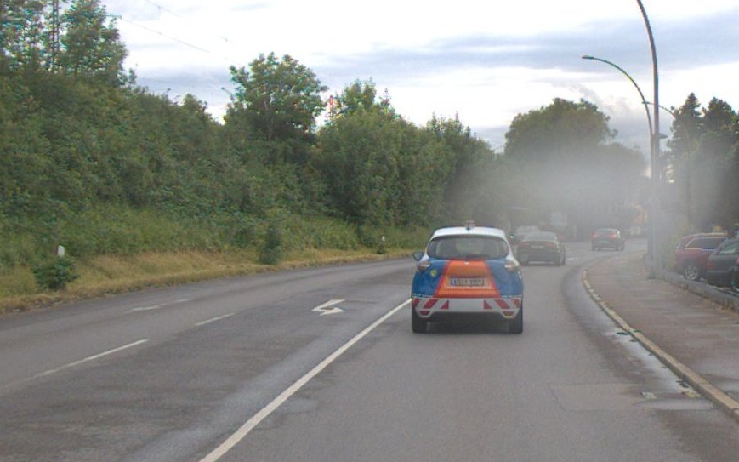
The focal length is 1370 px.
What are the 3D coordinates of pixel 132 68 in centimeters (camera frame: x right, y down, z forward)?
(-788, -517, 4668)

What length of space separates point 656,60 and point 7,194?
17892mm

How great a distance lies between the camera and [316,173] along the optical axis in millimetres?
69429

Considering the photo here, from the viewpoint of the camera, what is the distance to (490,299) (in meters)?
19.8

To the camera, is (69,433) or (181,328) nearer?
(69,433)

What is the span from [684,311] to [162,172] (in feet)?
83.9

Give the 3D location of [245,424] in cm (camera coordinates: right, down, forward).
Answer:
(-96, 143, 1076)

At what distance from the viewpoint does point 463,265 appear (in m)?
20.0

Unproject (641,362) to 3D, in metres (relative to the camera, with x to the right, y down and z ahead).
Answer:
(3.16, 1.45, 15.76)

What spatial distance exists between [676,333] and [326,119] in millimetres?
53979

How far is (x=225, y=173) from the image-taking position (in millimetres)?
53360

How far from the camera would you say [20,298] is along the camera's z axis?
1006 inches

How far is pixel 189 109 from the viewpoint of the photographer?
54855 mm

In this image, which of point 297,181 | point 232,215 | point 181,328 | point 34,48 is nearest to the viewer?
point 181,328

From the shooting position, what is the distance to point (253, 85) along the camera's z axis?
66.1 m

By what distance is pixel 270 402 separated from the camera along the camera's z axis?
1198cm

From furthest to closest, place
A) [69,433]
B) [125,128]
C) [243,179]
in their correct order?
1. [243,179]
2. [125,128]
3. [69,433]

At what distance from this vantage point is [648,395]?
497 inches

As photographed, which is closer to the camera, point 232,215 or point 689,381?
point 689,381

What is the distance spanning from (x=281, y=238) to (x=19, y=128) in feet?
51.9

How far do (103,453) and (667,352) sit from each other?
8.69 m

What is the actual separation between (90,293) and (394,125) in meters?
49.0

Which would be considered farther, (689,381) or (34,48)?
(34,48)
